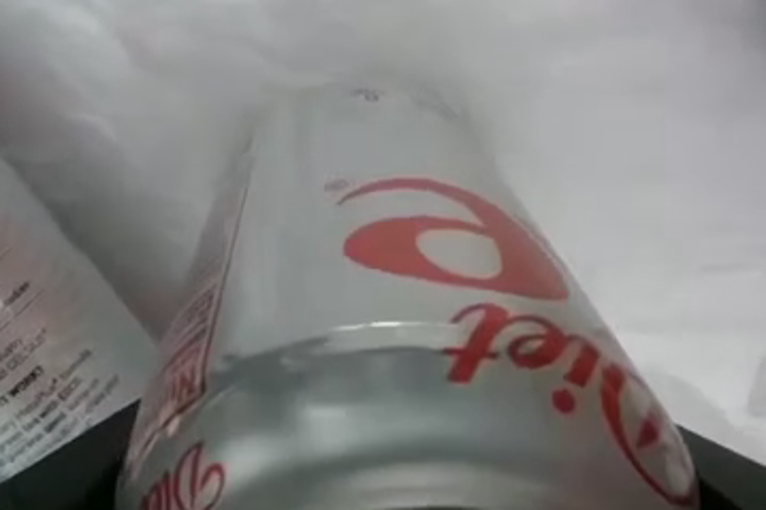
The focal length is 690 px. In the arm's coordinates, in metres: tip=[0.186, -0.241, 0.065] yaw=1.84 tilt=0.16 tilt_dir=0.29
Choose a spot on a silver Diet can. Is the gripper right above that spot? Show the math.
Silver Diet can: at (410, 487)
Spot straight below the gripper: (337, 241)
Offset right in the picture ≈ -0.001 m
Offset up in the picture ≈ 0.028 m (as if seen from straight overhead; perspective puts the point's pixel below the landing spot)
Picture right, in the arm's axes = (cos(yaw), sin(yaw)) = (cos(1.84), sin(1.84)) = (-0.266, 0.964)
Picture up, in the arm's axes = (-sin(yaw), cos(yaw)) = (-0.964, -0.266)
Move = offset right · picture right + offset up · picture up = -0.001 · (-0.266, 0.964) + 0.028 · (-0.964, -0.266) = (-0.027, -0.008) m
New position = tip + move = (0.186, -0.241) + (-0.027, -0.008) = (0.159, -0.249) m
Length of the move = √((-0.027)² + (-0.008)²) = 0.028 m
Lined up (within 0.02 m)? 0.028 ≥ 0.02, so no
